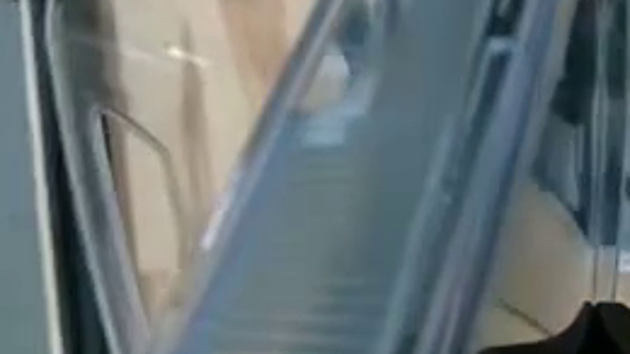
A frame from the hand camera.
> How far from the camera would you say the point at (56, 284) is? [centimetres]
36.7
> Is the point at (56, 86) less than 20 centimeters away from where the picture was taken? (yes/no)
No.
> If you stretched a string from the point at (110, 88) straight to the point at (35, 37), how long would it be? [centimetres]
4.1
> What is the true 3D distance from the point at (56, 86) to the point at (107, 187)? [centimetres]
5.1
